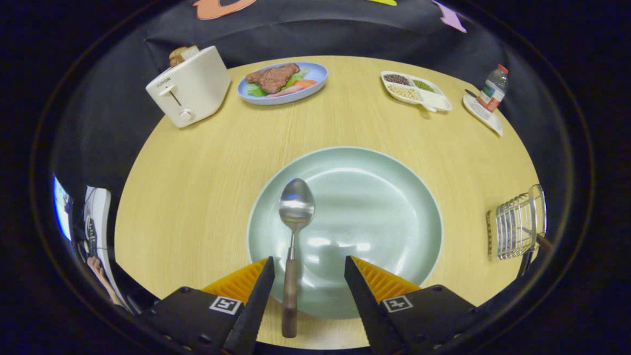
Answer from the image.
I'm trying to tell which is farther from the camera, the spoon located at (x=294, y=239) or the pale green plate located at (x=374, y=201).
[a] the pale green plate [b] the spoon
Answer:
[a]
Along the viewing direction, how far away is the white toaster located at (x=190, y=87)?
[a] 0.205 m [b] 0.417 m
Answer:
[a]
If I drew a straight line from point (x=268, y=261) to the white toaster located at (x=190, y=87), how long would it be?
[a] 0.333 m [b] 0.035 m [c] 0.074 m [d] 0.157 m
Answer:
[a]
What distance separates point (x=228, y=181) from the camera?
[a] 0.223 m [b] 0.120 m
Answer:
[a]
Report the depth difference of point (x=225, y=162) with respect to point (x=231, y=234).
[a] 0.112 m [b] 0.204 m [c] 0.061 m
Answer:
[c]
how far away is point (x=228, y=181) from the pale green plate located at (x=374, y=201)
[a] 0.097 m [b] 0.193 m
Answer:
[b]
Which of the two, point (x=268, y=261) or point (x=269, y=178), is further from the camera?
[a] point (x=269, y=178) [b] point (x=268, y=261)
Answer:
[a]
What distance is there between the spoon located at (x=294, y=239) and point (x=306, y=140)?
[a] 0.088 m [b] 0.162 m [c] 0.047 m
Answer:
[b]
